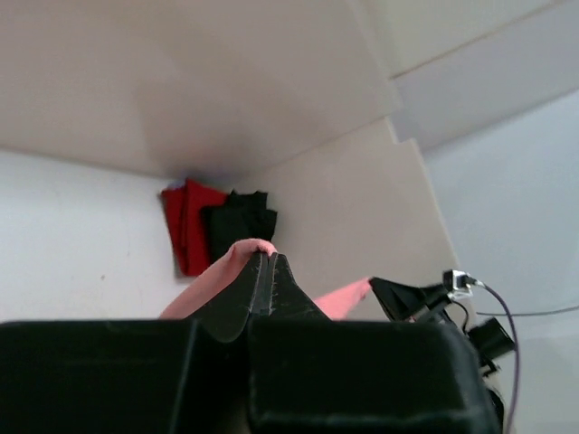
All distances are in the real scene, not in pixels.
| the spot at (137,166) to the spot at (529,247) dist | 135 centimeters |
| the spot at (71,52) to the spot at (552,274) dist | 152 centimeters |
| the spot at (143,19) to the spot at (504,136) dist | 141 centimeters |
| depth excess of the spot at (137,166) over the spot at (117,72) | 29 centimeters |
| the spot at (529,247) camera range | 129 centimeters |
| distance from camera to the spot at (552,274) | 125 centimeters |
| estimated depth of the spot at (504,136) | 137 centimeters |
